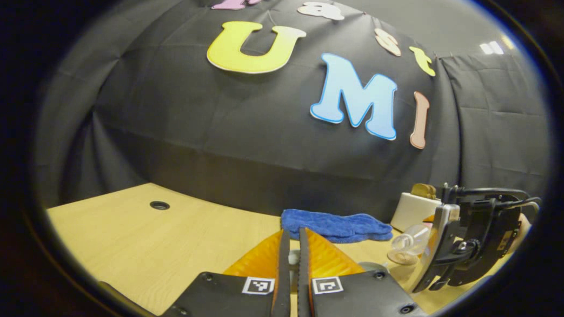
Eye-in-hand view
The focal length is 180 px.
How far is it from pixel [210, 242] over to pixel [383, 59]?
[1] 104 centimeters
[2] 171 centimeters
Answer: 1
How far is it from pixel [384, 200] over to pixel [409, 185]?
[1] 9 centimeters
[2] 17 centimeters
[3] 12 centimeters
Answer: 2
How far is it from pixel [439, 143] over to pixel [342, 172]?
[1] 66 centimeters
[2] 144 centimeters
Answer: 1
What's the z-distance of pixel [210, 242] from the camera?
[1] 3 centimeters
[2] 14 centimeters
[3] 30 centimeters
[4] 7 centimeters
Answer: 3
